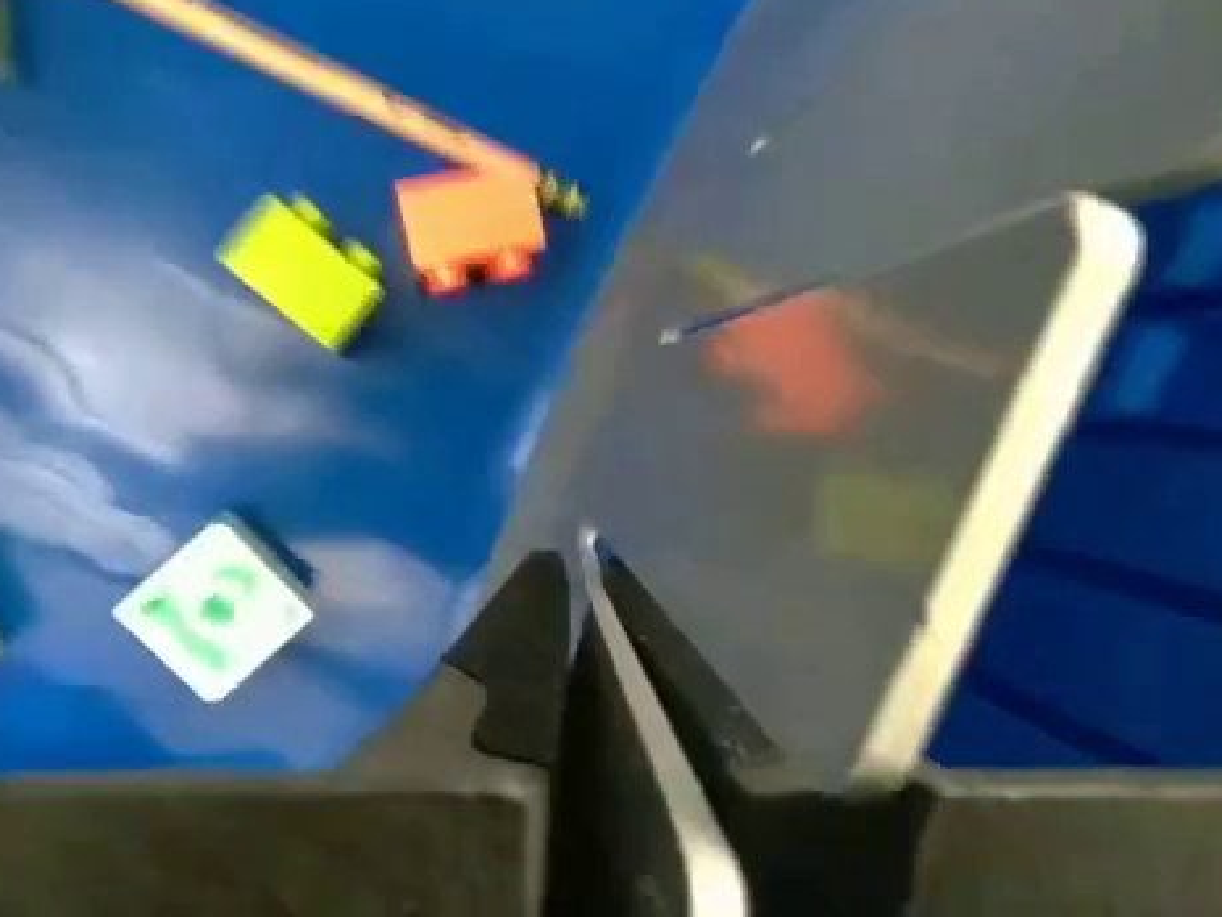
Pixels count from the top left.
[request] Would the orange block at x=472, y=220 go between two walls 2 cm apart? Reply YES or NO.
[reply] NO.
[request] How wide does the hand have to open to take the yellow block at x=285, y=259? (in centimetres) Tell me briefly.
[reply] I'd say 1.9 cm.
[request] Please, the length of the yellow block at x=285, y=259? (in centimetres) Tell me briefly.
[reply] Probably 3.6 cm.
